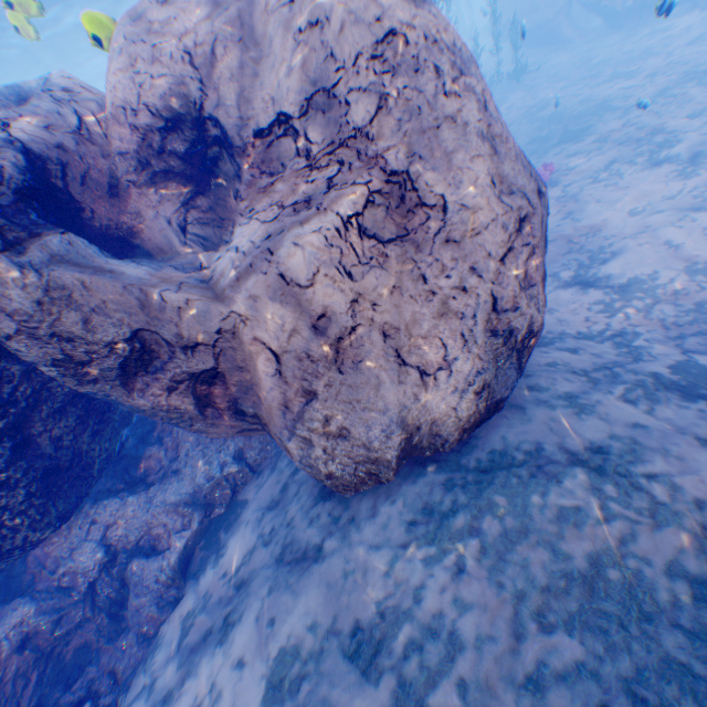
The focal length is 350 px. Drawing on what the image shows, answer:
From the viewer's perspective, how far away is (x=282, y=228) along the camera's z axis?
373 centimetres

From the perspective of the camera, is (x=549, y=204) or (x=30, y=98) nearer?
(x=30, y=98)

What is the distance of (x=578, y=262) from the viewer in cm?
775

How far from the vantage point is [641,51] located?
1557cm

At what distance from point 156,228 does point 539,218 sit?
4.91 metres

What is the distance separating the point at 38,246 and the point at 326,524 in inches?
161

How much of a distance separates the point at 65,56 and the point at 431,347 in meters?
49.4

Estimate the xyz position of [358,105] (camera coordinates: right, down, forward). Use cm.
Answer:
(5, -264, 376)

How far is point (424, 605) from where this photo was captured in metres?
2.98

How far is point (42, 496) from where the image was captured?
14.6ft

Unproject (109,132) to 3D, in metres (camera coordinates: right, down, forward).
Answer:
(-3.07, -2.79, 4.45)

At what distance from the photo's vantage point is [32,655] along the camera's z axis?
4.98 meters

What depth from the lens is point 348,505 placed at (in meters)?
3.96

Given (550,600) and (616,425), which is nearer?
(550,600)

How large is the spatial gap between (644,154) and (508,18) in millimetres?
20732

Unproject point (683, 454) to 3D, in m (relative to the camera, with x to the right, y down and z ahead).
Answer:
(3.35, 1.03, 3.59)

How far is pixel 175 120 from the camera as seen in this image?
444 cm

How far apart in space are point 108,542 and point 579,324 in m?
8.64

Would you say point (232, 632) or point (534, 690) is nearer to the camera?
point (534, 690)

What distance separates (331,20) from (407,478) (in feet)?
15.8

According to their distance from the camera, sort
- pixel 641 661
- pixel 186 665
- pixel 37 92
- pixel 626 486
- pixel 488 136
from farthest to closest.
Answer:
1. pixel 37 92
2. pixel 186 665
3. pixel 488 136
4. pixel 626 486
5. pixel 641 661

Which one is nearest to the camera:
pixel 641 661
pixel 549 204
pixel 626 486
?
pixel 641 661

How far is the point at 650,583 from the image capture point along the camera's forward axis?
2730 millimetres
